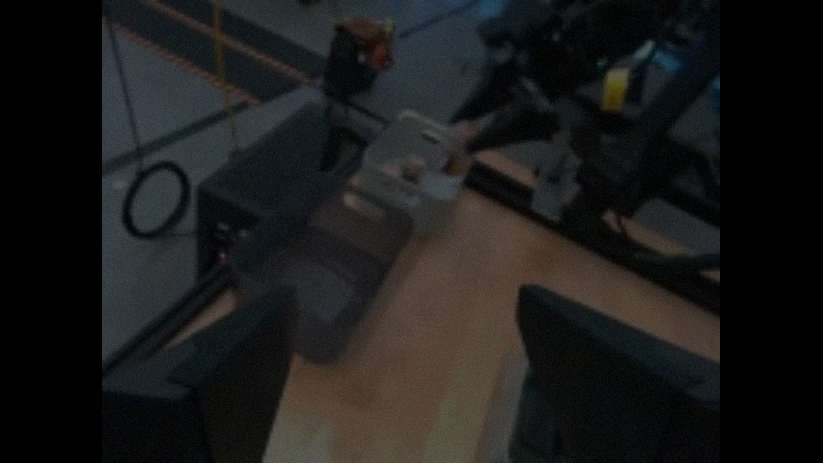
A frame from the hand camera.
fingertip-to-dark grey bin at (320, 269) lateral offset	Left by 69 millimeters.
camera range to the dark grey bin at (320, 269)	506 millimeters.
